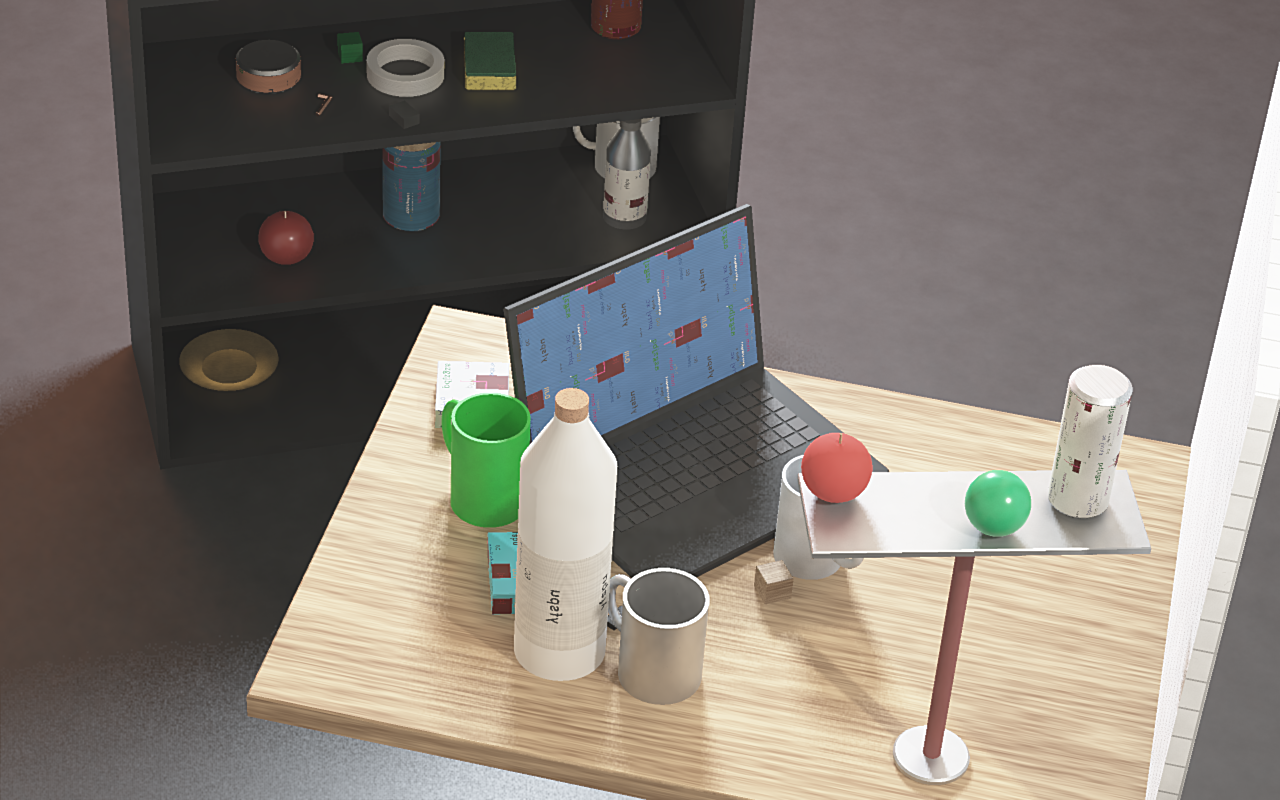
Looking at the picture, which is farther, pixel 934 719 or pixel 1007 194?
pixel 1007 194

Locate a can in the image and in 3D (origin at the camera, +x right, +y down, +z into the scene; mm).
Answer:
(1089,441), at (378, 35, 2430)

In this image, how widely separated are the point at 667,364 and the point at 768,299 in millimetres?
1380

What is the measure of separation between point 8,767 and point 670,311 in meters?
1.134

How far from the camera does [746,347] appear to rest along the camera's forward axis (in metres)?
3.076

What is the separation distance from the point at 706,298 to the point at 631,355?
10.6cm

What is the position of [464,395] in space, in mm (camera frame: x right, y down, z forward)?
(-183, -5, 3019)

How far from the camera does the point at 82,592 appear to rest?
12.501 feet

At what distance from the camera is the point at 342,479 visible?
4010mm

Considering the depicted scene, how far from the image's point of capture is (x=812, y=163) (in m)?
4.660

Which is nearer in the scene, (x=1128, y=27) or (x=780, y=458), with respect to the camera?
(x=780, y=458)

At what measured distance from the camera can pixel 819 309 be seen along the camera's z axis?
436.5 centimetres

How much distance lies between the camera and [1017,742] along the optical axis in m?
2.710

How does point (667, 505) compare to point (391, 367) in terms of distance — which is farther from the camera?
point (391, 367)

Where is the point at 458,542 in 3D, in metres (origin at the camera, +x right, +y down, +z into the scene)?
(-0.181, 0.142, 2.881)

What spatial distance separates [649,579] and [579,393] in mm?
232

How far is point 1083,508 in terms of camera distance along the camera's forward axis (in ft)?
8.127

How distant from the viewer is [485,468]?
2850 mm
